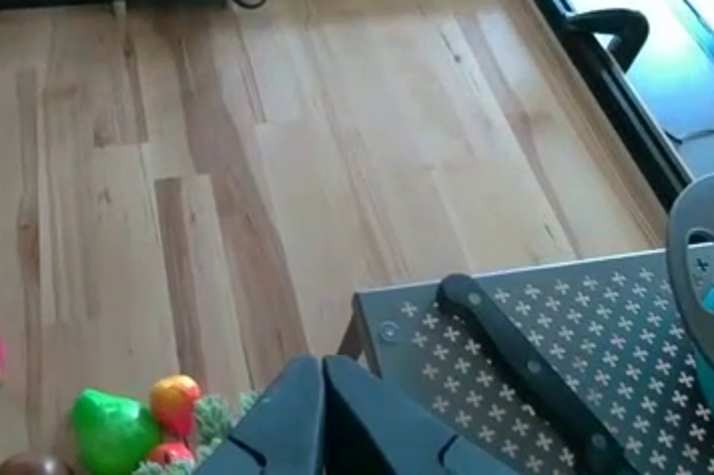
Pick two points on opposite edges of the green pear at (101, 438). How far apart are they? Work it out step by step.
Physical span ≈ 4.5 cm
Edge pixels: (82, 461), (134, 402)
Span in pixels = √((134 − 82)² + (461 − 402)²) = 79 px
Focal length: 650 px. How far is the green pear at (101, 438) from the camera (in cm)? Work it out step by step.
Distance from the camera = focal length × physical span ÷ span in pixels = 650 × 4.5 ÷ 79 = 37.0 cm
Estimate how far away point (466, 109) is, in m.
0.573
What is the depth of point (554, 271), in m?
0.325
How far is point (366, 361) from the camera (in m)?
0.306
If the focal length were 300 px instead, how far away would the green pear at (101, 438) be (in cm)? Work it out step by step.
Distance from the camera = focal length × physical span ÷ span in pixels = 300 × 4.5 ÷ 79 = 17.1 cm
